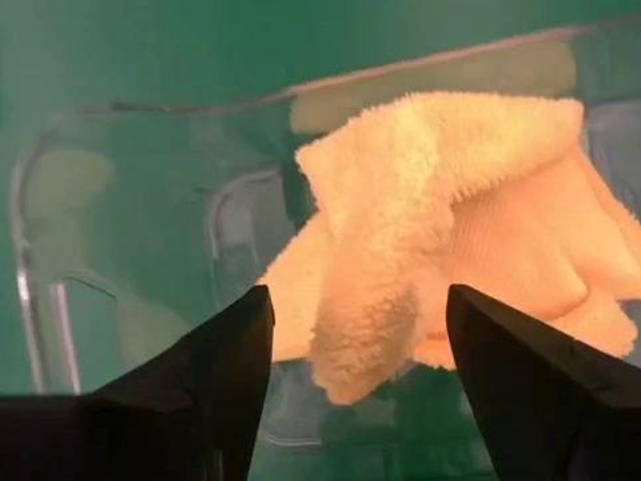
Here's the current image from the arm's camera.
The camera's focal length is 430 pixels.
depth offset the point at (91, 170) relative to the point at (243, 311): 15.7 centimeters
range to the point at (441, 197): 12.4 centimeters
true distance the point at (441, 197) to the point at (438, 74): 10.9 centimeters
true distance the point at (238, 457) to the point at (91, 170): 21.7 centimeters
